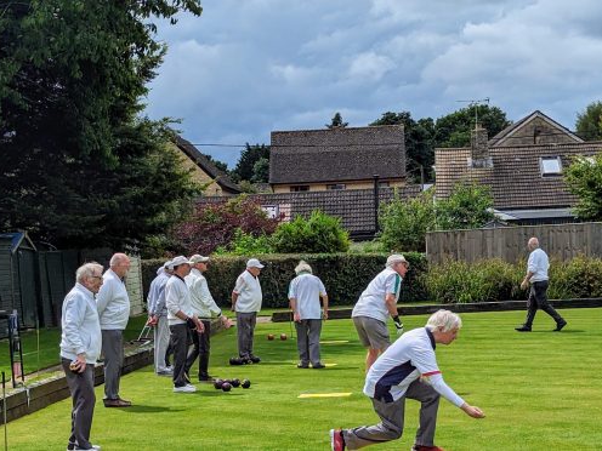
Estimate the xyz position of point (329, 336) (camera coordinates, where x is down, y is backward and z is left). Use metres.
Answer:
(2.57, -23.50, -0.66)

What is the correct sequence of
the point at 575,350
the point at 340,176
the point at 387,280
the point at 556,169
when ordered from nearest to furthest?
the point at 387,280 < the point at 575,350 < the point at 556,169 < the point at 340,176

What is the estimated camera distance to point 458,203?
4279 centimetres

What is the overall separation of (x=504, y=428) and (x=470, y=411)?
2788mm

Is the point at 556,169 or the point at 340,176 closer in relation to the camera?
the point at 556,169

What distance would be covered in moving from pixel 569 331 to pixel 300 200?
36419 millimetres

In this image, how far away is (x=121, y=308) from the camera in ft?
42.8

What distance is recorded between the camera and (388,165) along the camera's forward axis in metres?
77.9

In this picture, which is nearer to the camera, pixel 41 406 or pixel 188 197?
pixel 41 406

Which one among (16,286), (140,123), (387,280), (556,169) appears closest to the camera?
(387,280)

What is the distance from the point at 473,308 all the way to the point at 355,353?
11827 millimetres

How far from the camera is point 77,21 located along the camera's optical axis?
23.1m

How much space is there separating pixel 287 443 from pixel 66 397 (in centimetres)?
592

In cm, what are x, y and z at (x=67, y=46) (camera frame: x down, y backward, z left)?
(-409, -2293, 533)

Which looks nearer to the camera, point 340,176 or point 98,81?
point 98,81

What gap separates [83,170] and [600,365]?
1773cm

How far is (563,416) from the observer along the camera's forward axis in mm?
11382

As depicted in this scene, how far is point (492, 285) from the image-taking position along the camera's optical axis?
31.7 metres

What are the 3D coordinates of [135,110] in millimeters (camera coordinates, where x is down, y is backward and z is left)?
(-3510, -30808, 5068)

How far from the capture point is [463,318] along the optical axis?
91.0ft

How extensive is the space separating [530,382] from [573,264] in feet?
60.3

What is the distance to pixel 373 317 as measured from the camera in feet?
46.3

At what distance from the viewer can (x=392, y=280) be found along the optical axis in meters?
14.0
